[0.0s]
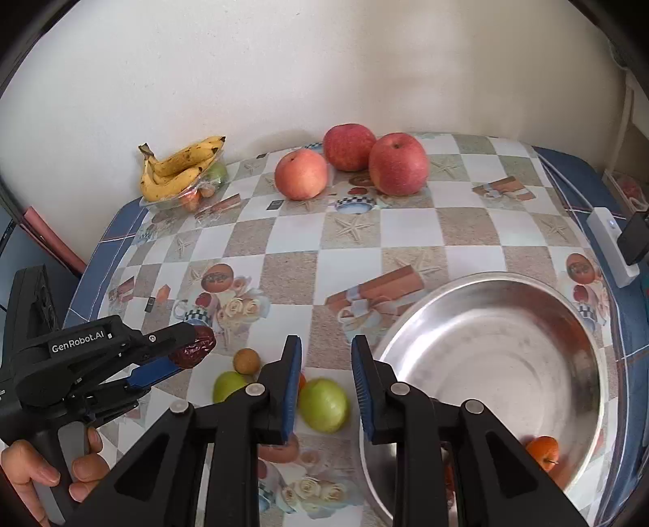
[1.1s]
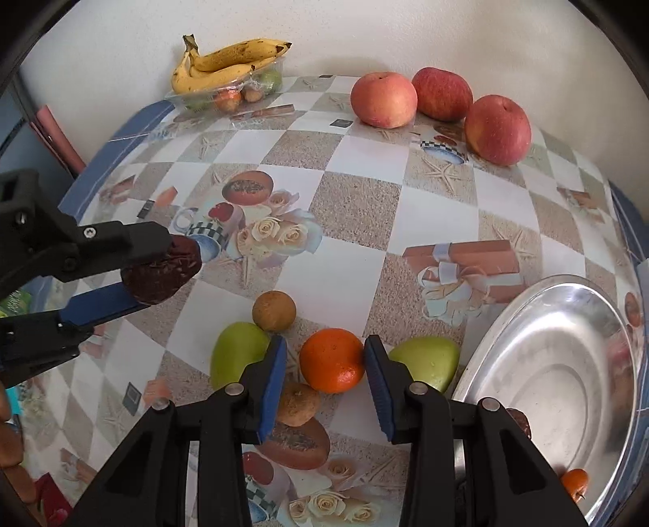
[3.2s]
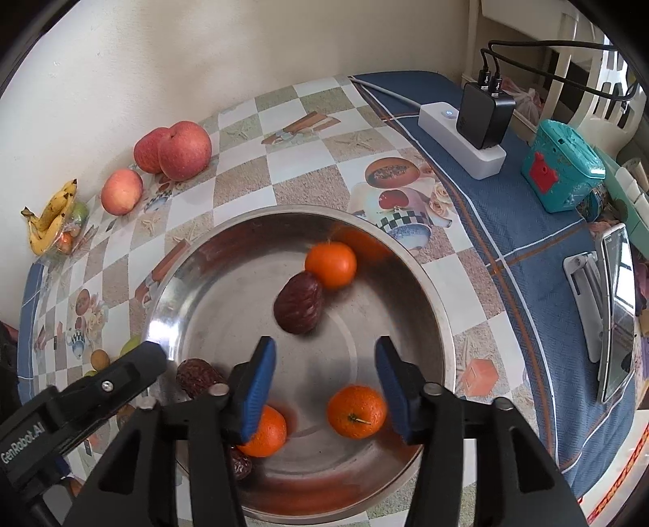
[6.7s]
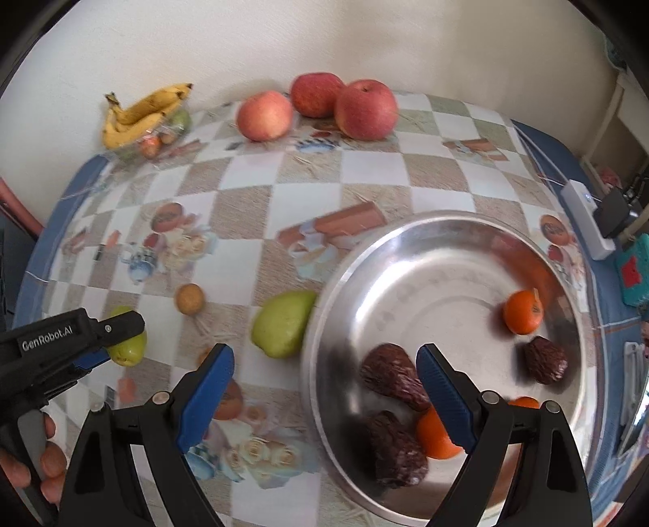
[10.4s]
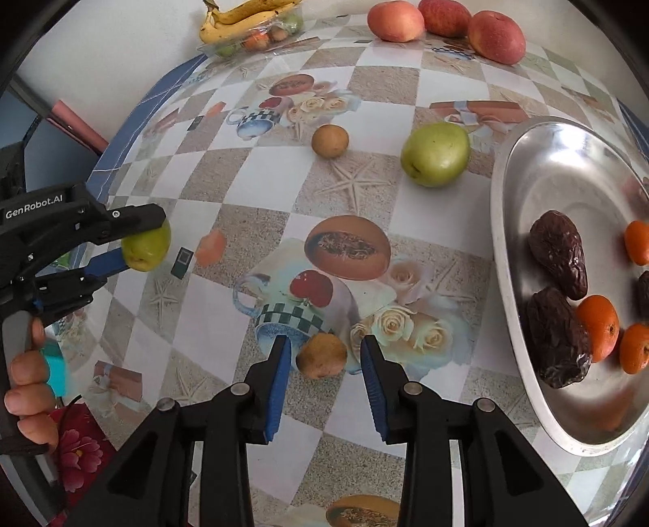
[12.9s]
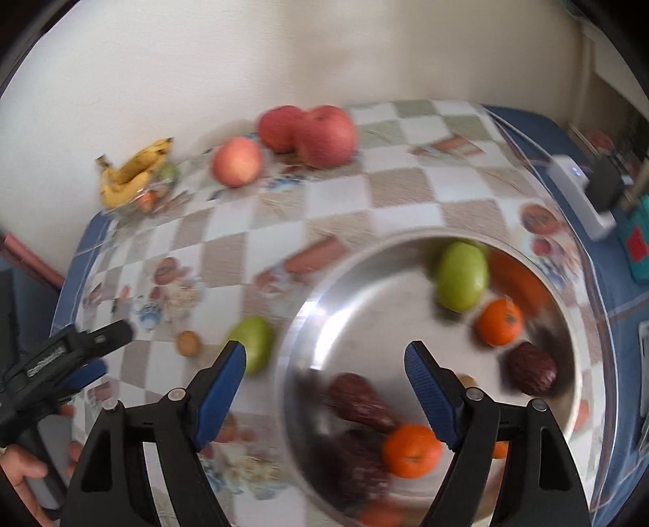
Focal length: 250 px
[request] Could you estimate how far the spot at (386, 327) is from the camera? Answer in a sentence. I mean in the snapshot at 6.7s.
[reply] The camera sees the spot at (386, 327) at a depth of 17.5cm.
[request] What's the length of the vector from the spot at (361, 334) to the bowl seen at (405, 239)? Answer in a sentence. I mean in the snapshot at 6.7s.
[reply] From the spot at (361, 334) to the bowl seen at (405, 239) it is 7.6cm.
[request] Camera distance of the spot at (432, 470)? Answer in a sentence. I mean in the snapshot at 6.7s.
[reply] Looking through the camera, the spot at (432, 470) is about 12.7cm away.
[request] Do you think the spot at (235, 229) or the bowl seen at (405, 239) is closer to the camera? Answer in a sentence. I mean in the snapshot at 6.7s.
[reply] In the depth comparison of the spot at (235, 229) and the bowl seen at (405, 239), the closer one is the bowl seen at (405, 239).
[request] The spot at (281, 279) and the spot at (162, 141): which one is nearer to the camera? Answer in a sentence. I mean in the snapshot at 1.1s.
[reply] In the comparison between the spot at (281, 279) and the spot at (162, 141), the closer to the camera is the spot at (281, 279).
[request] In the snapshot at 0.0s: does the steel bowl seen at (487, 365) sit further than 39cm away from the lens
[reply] no
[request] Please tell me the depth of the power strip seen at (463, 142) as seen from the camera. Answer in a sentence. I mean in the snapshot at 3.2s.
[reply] The z-distance from the camera to the power strip seen at (463, 142) is 20.2cm.
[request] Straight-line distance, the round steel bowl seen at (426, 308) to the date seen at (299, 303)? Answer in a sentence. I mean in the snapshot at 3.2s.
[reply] The distance separating the round steel bowl seen at (426, 308) and the date seen at (299, 303) is roughly 8.0cm.
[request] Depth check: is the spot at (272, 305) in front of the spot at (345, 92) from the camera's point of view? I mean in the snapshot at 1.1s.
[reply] yes
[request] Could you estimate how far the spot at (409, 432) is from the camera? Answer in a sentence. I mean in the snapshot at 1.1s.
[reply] The estimated depth of the spot at (409, 432) from the camera is 5.9cm.
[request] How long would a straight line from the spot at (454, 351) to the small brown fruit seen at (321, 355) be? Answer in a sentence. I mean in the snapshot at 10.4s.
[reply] The actual distance between the spot at (454, 351) and the small brown fruit seen at (321, 355) is close to 7.3cm.
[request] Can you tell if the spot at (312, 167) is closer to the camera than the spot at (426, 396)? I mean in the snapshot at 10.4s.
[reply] no
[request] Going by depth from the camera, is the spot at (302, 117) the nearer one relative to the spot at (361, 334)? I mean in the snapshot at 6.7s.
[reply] no
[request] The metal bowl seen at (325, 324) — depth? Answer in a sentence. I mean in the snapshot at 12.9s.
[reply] Along the camera's viewing axis, the metal bowl seen at (325, 324) is 18.9cm out.
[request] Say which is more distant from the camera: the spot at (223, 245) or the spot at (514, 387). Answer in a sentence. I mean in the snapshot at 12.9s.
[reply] Depth comparison of the spot at (223, 245) and the spot at (514, 387): the farther is the spot at (223, 245).
